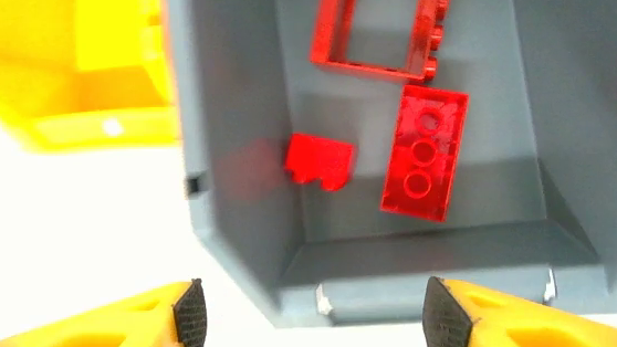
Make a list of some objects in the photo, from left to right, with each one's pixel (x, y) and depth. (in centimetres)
1. red lego brick: [310, 158], 21.9 cm
2. red lego brick: [422, 163], 21.4 cm

